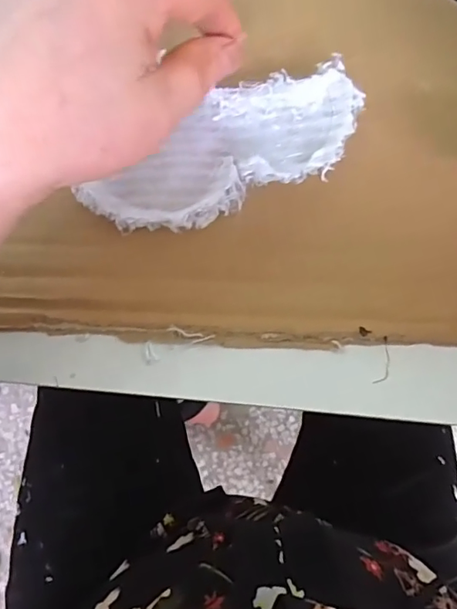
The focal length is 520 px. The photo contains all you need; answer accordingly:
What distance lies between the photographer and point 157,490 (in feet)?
1.422

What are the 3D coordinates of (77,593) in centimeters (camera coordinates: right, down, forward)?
(-10.8, 20.7, 37.8)

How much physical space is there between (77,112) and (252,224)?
0.325ft

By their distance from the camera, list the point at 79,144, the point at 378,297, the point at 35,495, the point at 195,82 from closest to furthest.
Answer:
the point at 79,144
the point at 195,82
the point at 378,297
the point at 35,495

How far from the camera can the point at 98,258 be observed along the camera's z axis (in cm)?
23.7

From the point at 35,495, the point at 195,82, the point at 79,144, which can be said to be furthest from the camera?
the point at 35,495

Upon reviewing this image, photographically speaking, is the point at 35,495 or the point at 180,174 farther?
the point at 35,495

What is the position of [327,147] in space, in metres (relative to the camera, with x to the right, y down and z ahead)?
(0.046, -0.072, 0.237)

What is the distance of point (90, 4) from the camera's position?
151 mm

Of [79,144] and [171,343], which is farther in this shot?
[171,343]

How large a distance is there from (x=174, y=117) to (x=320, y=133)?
0.287 feet

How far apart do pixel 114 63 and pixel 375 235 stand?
133 millimetres

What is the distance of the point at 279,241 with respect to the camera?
23.3cm

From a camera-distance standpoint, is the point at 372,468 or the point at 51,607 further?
the point at 372,468

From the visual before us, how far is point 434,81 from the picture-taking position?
0.824ft

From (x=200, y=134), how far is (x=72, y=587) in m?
0.332

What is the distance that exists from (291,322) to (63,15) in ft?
0.469

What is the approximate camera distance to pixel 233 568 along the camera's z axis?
26.6 cm

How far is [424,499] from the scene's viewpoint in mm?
465

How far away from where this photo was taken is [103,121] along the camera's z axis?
0.162m

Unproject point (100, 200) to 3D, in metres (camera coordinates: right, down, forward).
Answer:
(-0.057, -0.047, 0.229)

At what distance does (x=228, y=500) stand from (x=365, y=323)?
21.1 cm

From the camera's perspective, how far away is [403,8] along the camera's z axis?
10.36 inches
